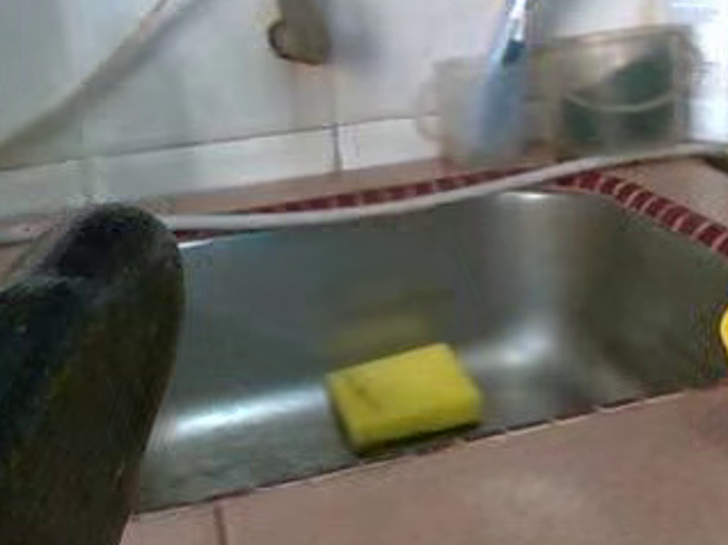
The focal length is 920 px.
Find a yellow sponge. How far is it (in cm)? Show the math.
Position in the image: (406, 390)
Opposite edges: (338, 414), (471, 380)
Size in the image = sqrt((471 - 338)**2 + (414 - 380)**2) = 137 px
Real size ~ 9.7 cm
Depth = focal length * real size / size in the image = 920 * 9.7 / 137 = 65.1 cm
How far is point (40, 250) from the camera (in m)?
0.086
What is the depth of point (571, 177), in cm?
68.2
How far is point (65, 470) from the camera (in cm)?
7.1
